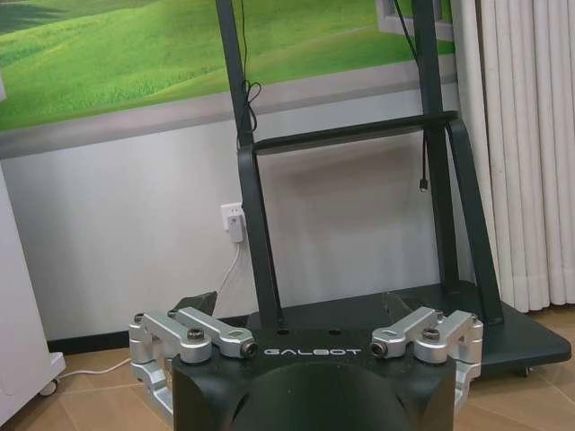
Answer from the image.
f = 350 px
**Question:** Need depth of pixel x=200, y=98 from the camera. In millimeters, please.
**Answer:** 1086mm.

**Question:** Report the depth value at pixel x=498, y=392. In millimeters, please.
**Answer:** 720mm.

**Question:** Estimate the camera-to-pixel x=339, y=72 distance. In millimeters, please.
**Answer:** 1064mm.

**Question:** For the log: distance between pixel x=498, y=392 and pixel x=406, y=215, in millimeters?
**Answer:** 549mm.

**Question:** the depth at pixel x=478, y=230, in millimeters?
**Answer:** 833mm.

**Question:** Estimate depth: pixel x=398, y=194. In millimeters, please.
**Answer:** 1112mm.

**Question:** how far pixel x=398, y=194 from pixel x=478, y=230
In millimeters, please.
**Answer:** 314mm.

